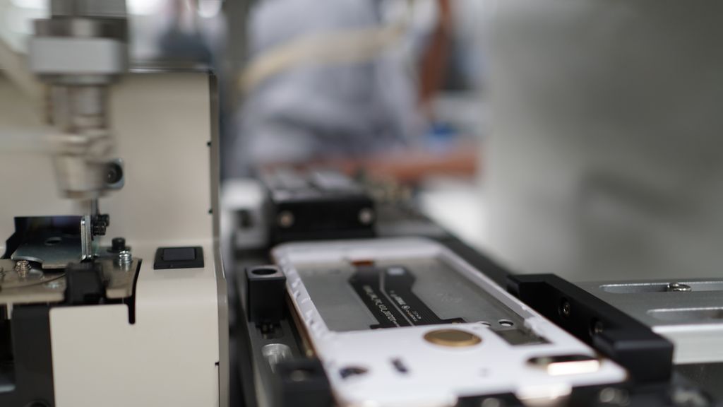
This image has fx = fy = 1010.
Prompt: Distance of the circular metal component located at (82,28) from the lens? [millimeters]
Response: 297mm

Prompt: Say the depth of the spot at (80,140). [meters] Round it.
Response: 0.30m

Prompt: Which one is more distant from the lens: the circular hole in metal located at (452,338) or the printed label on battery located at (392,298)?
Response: the printed label on battery

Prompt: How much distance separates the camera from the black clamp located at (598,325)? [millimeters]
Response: 305mm

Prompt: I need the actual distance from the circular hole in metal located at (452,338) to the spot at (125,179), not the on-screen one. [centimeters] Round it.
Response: 14cm

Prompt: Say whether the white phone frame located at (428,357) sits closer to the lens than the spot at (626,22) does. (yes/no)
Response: yes

